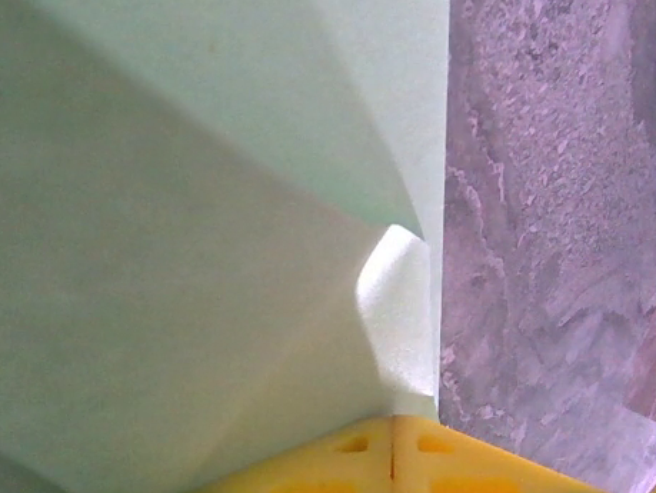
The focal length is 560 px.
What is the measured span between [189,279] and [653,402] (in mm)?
337

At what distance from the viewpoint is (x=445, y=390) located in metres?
0.109

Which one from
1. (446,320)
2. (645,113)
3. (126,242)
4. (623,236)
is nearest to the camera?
(126,242)

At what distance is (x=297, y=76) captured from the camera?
0.193 feet

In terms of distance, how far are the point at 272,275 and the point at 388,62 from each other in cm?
2.9

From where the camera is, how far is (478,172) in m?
0.090

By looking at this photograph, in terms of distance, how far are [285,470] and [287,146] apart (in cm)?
4.1

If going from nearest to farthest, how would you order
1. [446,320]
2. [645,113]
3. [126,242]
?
[126,242] → [446,320] → [645,113]

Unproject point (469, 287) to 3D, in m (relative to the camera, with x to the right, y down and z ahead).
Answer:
(0.026, 0.008, 0.102)

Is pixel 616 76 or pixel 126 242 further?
pixel 616 76

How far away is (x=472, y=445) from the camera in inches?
3.01

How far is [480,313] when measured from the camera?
0.358 ft

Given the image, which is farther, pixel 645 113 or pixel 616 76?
pixel 645 113

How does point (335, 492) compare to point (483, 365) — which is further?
point (483, 365)

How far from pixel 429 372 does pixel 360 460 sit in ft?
0.092

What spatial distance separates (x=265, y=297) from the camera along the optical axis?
0.065 meters

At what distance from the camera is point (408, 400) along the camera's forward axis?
0.095 metres

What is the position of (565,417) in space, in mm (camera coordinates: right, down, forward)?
(79, 57, 181)

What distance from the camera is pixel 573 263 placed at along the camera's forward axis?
0.450 ft

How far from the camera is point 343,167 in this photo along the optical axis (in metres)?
0.067

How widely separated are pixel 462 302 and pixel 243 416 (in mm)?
49

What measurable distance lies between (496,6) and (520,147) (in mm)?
28

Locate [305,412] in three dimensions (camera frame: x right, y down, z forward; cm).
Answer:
(-0.3, 2.2, 7.7)
